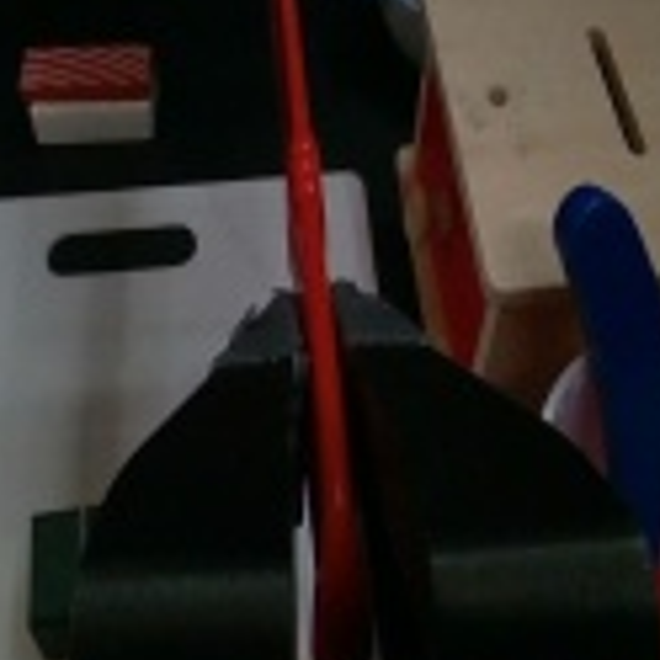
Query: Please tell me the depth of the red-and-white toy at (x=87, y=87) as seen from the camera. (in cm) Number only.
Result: 45.4
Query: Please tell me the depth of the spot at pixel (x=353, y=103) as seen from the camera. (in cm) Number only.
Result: 49.6
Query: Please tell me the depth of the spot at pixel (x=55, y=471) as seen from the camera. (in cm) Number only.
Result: 39.0
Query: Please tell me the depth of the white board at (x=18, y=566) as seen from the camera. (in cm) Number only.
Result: 37.0
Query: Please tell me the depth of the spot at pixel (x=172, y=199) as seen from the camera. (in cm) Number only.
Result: 45.9
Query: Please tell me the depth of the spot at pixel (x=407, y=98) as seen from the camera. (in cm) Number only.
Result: 50.0
